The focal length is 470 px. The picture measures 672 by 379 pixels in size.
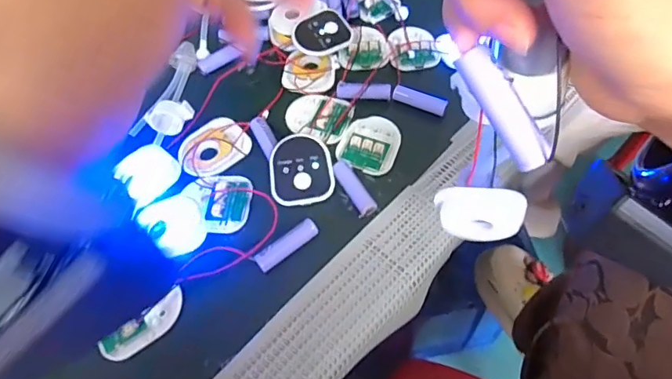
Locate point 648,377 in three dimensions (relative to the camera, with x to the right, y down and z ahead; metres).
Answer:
(0.157, 0.093, 0.237)

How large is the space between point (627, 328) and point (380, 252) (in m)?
0.168

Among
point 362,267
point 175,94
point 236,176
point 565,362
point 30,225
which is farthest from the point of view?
point 175,94

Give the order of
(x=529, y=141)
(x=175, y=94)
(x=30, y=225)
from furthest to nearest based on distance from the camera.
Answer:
1. (x=175, y=94)
2. (x=529, y=141)
3. (x=30, y=225)

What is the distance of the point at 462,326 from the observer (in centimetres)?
99.5

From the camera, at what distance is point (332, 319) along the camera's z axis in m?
0.336

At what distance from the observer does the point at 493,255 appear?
25.59 inches

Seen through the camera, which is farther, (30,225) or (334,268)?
(334,268)

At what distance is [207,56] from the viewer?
0.465 metres

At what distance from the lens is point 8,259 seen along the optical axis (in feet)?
0.479

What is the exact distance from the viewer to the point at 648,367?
0.236m

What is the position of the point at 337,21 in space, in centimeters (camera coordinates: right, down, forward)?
(0.2, -17.0, 46.6)

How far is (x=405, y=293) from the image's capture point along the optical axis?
347 millimetres

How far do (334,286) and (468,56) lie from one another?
0.223 metres

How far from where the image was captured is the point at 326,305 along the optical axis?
0.341 m

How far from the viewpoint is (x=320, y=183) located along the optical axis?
1.262 ft

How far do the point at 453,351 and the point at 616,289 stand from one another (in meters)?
0.804

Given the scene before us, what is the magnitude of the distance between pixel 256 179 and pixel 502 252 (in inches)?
15.39

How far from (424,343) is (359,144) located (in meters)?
0.740

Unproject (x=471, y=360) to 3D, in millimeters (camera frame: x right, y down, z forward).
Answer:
(276, 342, 979)

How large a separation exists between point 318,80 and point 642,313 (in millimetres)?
319

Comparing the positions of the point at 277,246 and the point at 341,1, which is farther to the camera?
the point at 341,1

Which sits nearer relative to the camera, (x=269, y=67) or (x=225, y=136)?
(x=225, y=136)
